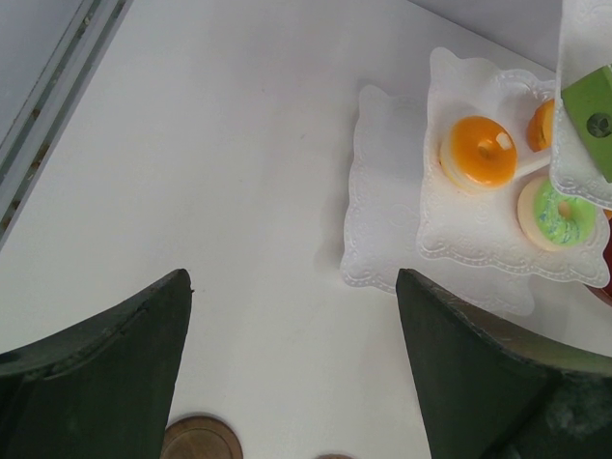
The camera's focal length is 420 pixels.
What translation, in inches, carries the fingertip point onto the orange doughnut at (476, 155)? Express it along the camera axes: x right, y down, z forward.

5.9, -3.1, 7.8

